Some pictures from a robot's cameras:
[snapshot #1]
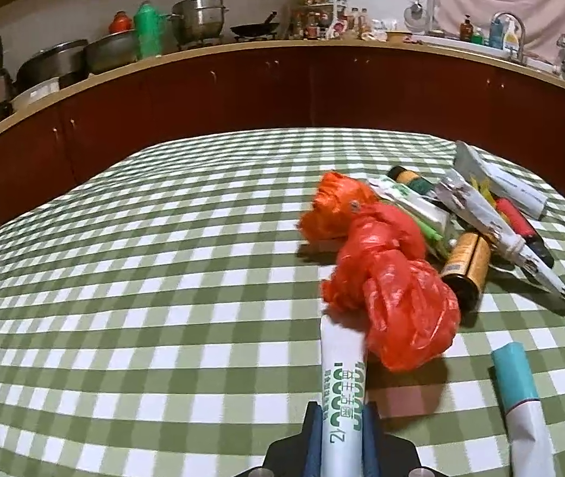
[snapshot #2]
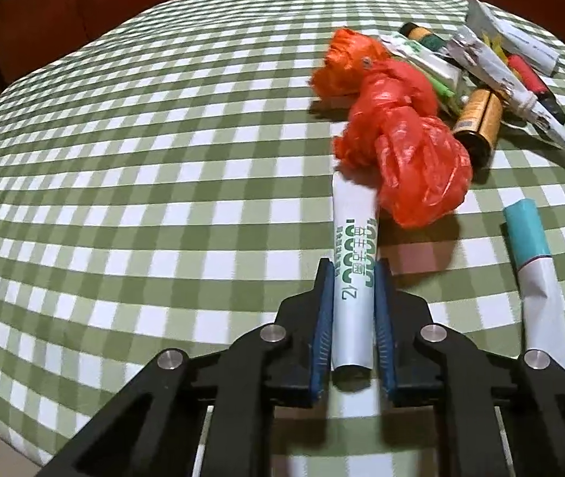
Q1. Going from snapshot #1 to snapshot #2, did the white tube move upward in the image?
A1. Yes

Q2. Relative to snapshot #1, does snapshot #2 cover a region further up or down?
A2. Down

